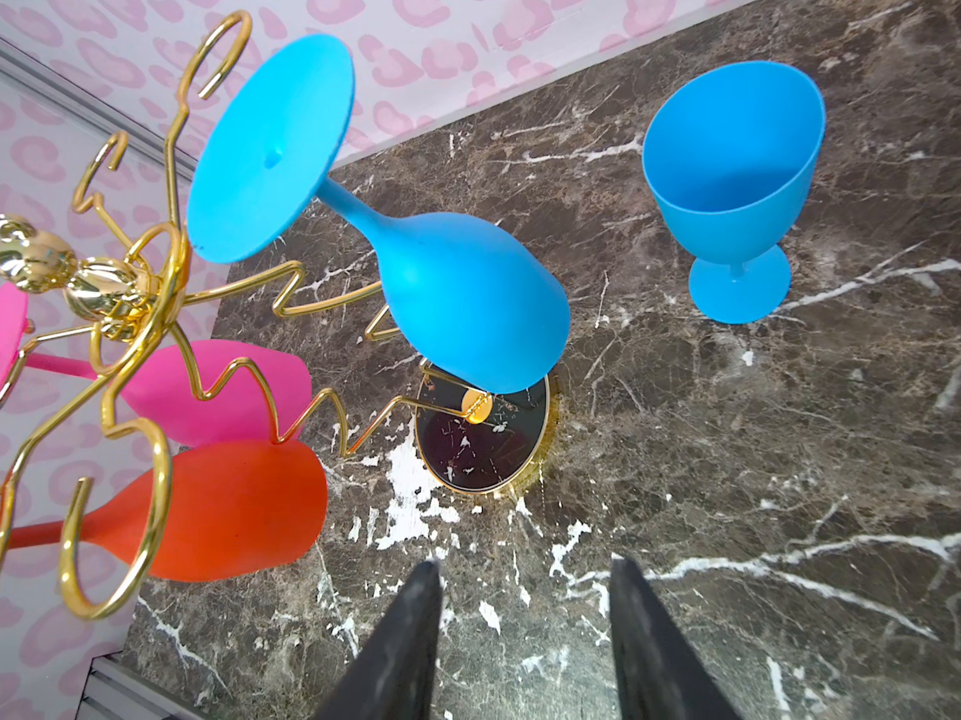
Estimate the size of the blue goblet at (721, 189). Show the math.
Actual span: about 17.9 cm
Endpoints: (696, 305), (750, 62)
Span in pixels = sqrt((750 - 696)^2 + (305 - 62)^2) = 249 px
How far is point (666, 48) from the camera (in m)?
0.46
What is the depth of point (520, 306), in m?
0.22
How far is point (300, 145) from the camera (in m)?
0.13
